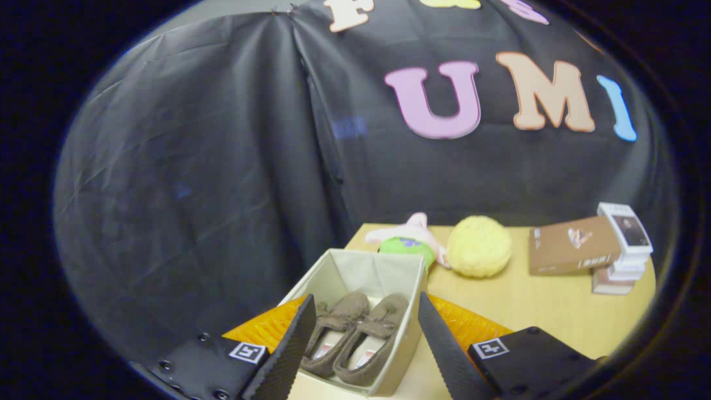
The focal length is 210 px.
Operator: The plush toy at column 411, row 239 or the surface at column 342, row 78: which one is nearer the camera?
Robot: the plush toy at column 411, row 239
Operator: The storage box at column 404, row 358 or the surface at column 434, row 191: which one is nearer the camera?
Robot: the storage box at column 404, row 358
Operator: The surface at column 267, row 178 or the surface at column 191, row 256: which one is nearer the camera?
Robot: the surface at column 191, row 256
Operator: The surface at column 270, row 300 or the surface at column 374, row 334: which one is nearer the camera?
Robot: the surface at column 374, row 334
Operator: Range to the surface at column 480, row 187?
Robot: approx. 65.6 cm
Operator: Estimate the real-world distance between the storage box at column 404, row 358 and the plush toy at column 411, row 239.
Robot: approx. 30.3 cm
Operator: Not the pixel distance, the real one: how far is the surface at column 434, row 191 from the surface at column 342, row 78?
Robot: approx. 62.5 cm
